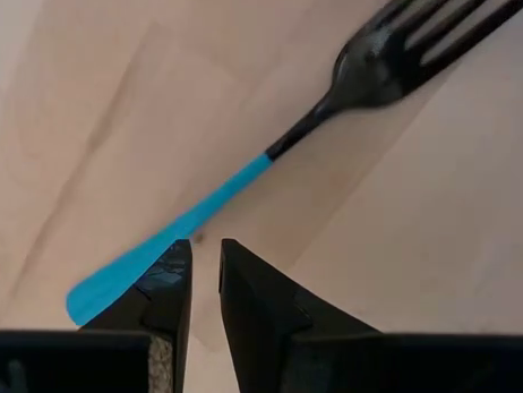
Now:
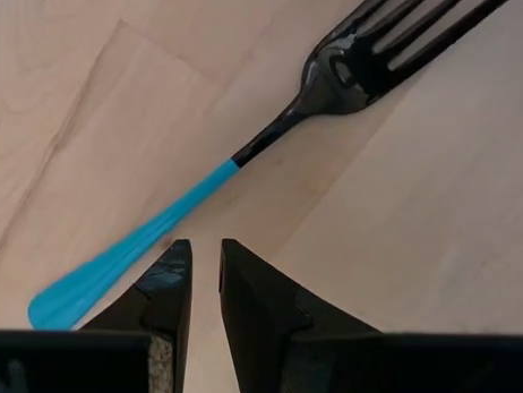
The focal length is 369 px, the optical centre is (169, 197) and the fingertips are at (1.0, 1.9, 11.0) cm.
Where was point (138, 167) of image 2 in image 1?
[173, 163]
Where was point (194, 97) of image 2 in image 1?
[225, 96]
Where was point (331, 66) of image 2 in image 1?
[362, 60]
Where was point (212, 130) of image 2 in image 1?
[244, 127]
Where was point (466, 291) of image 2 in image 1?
[502, 285]
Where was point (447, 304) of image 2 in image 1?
[481, 297]
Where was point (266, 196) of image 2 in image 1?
[298, 189]
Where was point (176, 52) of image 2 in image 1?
[207, 52]
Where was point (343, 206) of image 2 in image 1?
[375, 199]
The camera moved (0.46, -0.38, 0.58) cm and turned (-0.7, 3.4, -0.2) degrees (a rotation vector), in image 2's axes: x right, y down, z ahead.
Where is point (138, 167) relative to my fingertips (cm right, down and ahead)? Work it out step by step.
Same point in image 1: (173, 163)
Lens distortion: small
Without the rotation = (173, 163) rotated by (0.7, -3.4, 0.2) degrees = (151, 158)
Disparity in x = 151 − 138 = 13 px
Pixels from centre = 151 − 169 = -18 px
Depth = (focal length × move right − pixels from centre × move ahead) ÷ disparity = (369 × 0.46 − (-18) × 0.58) ÷ 13 = (169.74 − (-10.44)) ÷ 13 = 180.18 ÷ 13 = 13.9 cm
Right of the camera = (x − centre x) × depth ÷ focal length = (138 − 169) × 13.9 ÷ 369 = -1.2 cm
Down from the camera = (y − centre y) × depth ÷ focal length = (167 − 197) × 13.9 ÷ 369 = -1.1 cm
Offset = (right, down, depth) − fingertips = (-1.2, -1.1, 13.9) − (1.0, 1.9, 11.0) = (-2.2, -3.0, 2.9) cm
Would the fingertips close on that exact spot? no
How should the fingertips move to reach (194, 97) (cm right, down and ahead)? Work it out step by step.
Same point in image 1: (225, 96)
Lens distortion: small, but the parallax is too slight for a reliable depth
Estimated depth ≈ 13.7 cm
Right of the camera = (x − centre x) × depth ÷ focal length = (194 − 169) × 13.7 ÷ 369 = 0.9 cm
Down from the camera = (y − centre y) × depth ÷ focal length = (97 − 197) × 13.7 ÷ 369 = -3.7 cm
Offset = (right, down, depth) − fingertips = (0.9, -3.7, 13.7) − (1.0, 1.9, 11.0) = (-0.1, -5.6, 2.7) cm
Would the fingertips close on that exact spot? no
